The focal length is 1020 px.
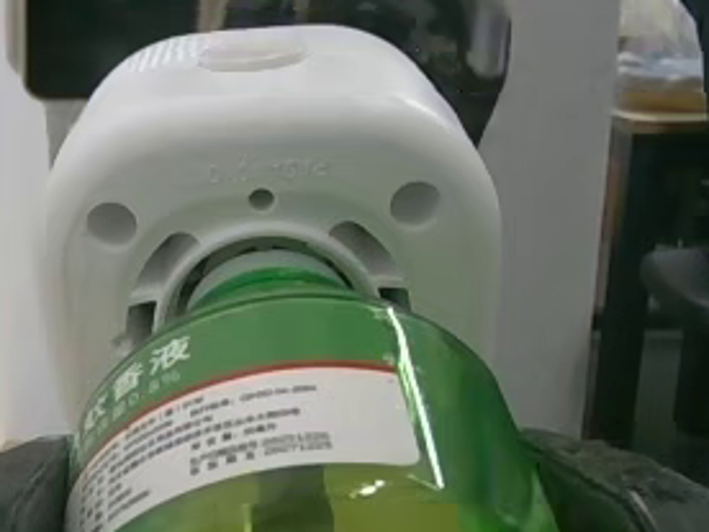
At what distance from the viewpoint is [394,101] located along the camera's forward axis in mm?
115

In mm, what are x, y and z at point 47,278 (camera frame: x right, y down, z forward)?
(-34, 1, 109)

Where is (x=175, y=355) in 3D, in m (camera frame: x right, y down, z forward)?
(-0.015, 0.007, 0.082)

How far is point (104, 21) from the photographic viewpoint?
0.217 metres

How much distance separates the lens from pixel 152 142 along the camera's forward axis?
10.2 centimetres

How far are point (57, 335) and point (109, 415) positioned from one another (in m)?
0.033

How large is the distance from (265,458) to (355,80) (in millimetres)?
59

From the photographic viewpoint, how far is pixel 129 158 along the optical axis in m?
0.102

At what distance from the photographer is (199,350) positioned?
0.265ft

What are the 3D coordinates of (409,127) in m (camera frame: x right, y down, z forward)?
(0.006, -0.015, 0.114)

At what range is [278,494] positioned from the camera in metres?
0.068

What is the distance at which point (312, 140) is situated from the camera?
11.0 cm

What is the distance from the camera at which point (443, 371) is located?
0.082 metres

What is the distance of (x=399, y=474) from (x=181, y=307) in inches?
1.72

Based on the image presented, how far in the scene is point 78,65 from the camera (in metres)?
0.218

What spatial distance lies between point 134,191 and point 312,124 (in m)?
0.021

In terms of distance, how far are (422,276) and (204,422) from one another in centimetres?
5.1
